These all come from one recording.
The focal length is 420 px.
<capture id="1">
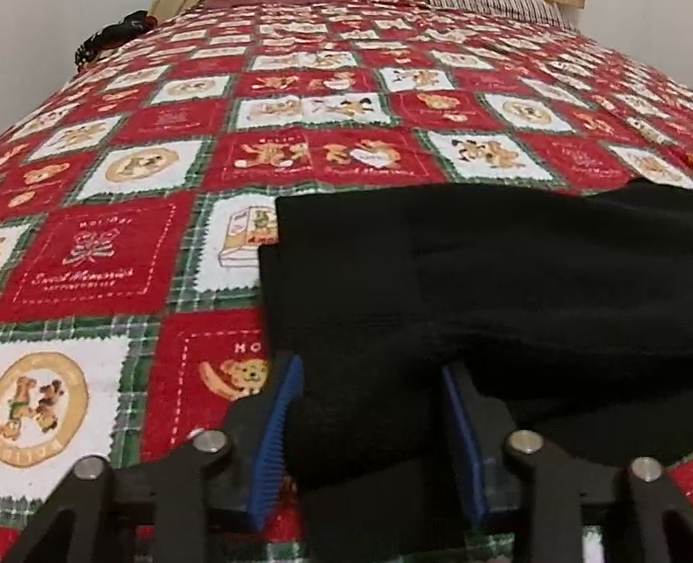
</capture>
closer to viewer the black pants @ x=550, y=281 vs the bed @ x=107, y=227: the black pants
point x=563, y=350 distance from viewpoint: 11.1 cm
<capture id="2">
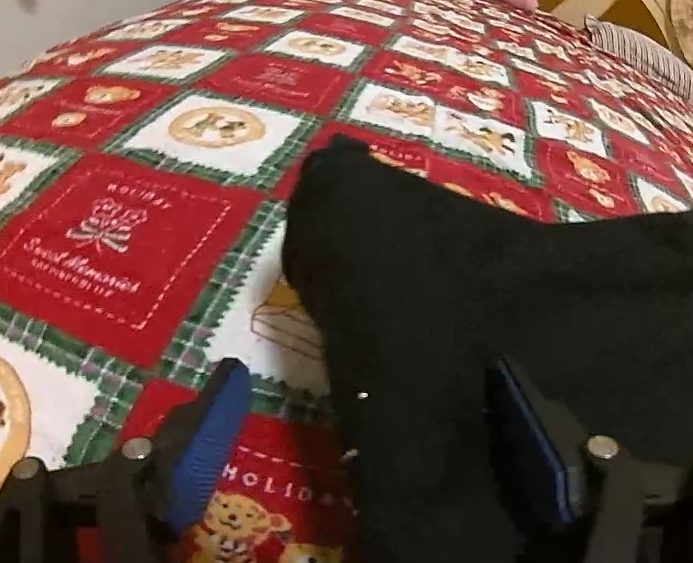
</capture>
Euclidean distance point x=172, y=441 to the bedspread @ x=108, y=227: 11.0 cm
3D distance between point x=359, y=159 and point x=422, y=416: 7.5 cm
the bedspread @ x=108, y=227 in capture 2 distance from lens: 15.0 cm
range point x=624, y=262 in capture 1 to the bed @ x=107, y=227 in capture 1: 26.9 cm
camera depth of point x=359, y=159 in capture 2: 12.0 cm
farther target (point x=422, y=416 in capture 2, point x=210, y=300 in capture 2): point x=210, y=300 in capture 2
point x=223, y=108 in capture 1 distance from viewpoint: 34.9 cm
